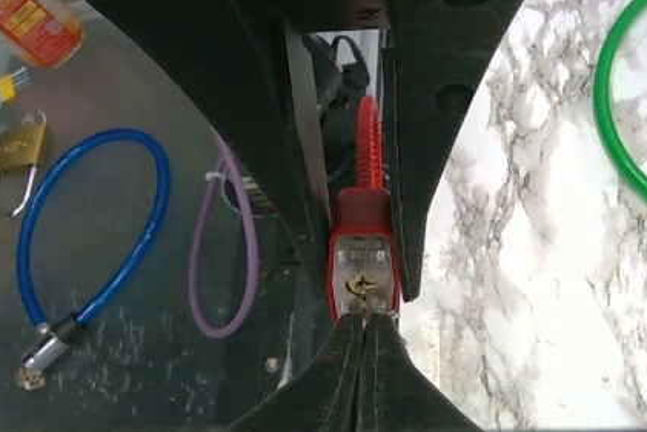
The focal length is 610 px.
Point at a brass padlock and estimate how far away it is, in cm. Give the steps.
Location: (23, 145)
Edge pixels: (5, 217), (29, 120)
Size in the image = √((29 − 5)² + (217 − 120)²) = 100 px
True size ≈ 11.7 cm
Depth = focal length × true size ÷ size in the image = 610 × 11.7 ÷ 100 = 71.4 cm
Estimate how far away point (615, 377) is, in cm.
40.7
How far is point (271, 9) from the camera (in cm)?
12.2
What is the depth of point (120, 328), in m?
0.548
